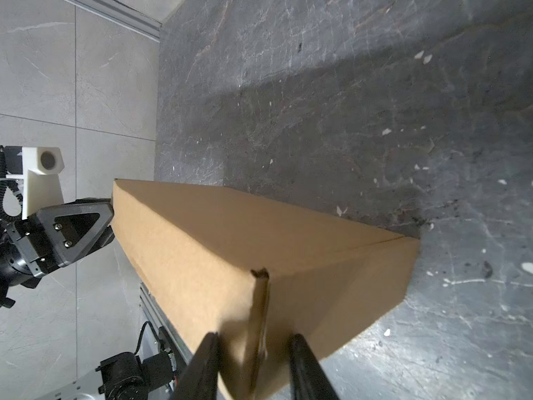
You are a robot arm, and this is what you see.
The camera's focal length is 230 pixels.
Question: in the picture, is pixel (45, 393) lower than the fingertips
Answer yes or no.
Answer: yes

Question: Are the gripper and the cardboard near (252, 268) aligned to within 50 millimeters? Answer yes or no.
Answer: yes

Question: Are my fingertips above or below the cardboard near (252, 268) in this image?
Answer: below

